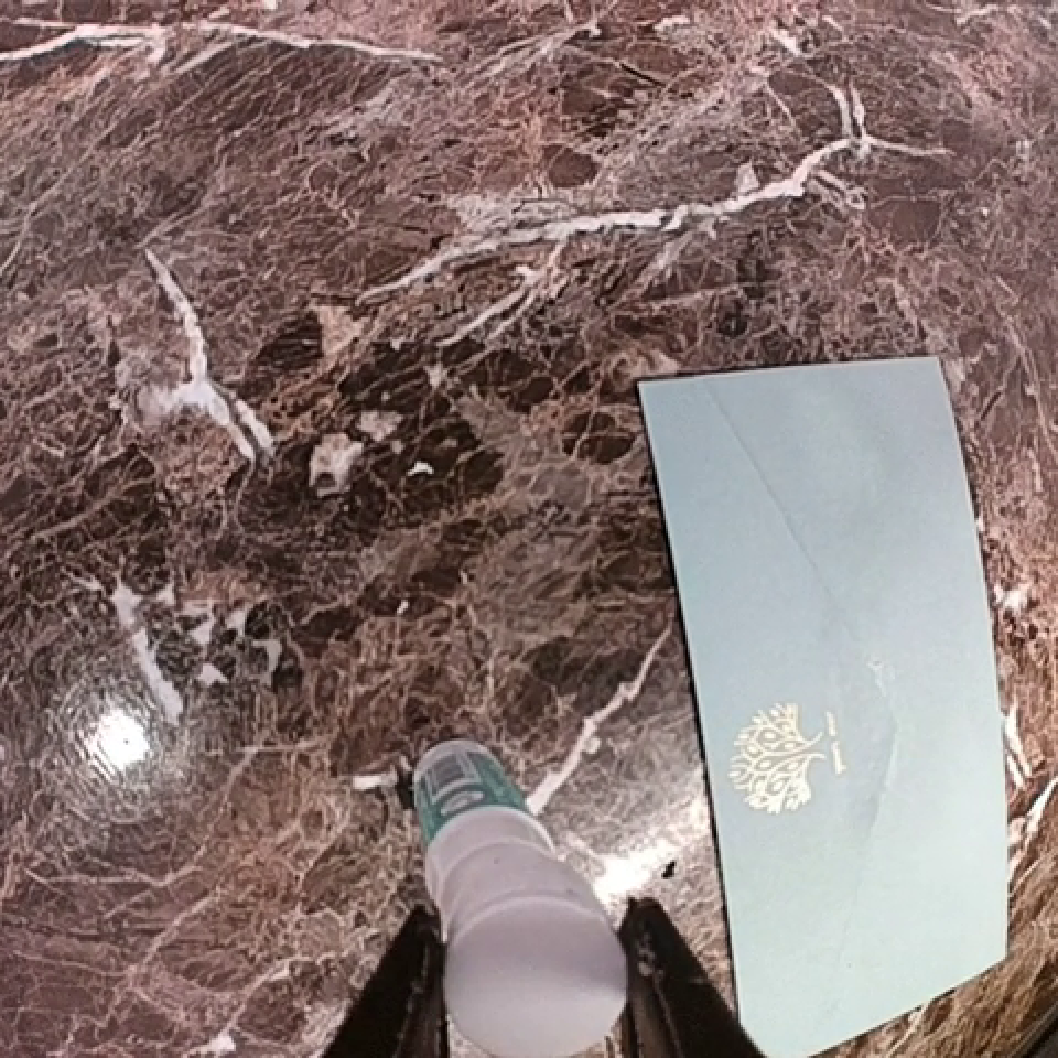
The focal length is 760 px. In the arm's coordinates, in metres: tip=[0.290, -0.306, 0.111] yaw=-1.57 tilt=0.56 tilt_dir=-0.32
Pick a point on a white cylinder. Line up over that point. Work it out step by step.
White cylinder: at (534, 959)
Spot straight below the gripper: (537, 933)
Error right in the picture: about -0.002 m
Error up in the picture: about 0.002 m
Picture right, in the arm's axes = (cos(yaw), sin(yaw)) = (cos(-1.57), sin(-1.57)) = (0.001, -1.000)
Picture up, in the arm's axes = (-sin(yaw), cos(yaw)) = (1.000, 0.001)
Move = error right * picture right + error up * picture up = -0.002 * (0.001, -1.000) + 0.002 * (1.000, 0.001) = (0.002, 0.002) m
New position = tip + move = (0.290, -0.306) + (0.002, 0.002) = (0.292, -0.304) m
Length of the move = sqrt(0.002^2 + 0.002^2) = 0.003 m
Lined up before the move (within 0.02 m)? 0.003 < 0.02, so yes
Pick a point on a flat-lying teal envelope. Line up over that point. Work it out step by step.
Flat-lying teal envelope: at (814, 490)
Spot straight below the gripper: (537, 933)
Error right in the picture: about 0.101 m
Error up in the picture: about 0.077 m
Picture right, in the arm's axes = (cos(yaw), sin(yaw)) = (cos(-1.57), sin(-1.57)) = (0.001, -1.000)
Picture up, in the arm's axes = (-sin(yaw), cos(yaw)) = (1.000, 0.001)
Move = error right * picture right + error up * picture up = 0.101 * (0.001, -1.000) + 0.077 * (1.000, 0.001) = (0.077, -0.101) m
New position = tip + move = (0.290, -0.306) + (0.077, -0.101) = (0.367, -0.407) m
Length of the move = sqrt(0.077^2 + (-0.101)^2) = 0.127 m
Lined up before the move (within 0.02 m)? 0.127 >= 0.02, so no
